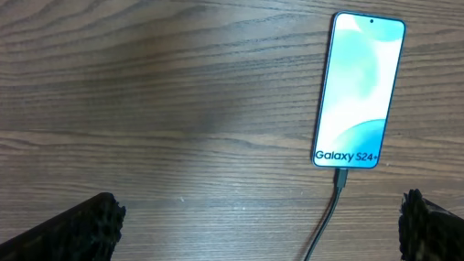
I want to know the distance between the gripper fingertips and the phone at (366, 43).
238mm
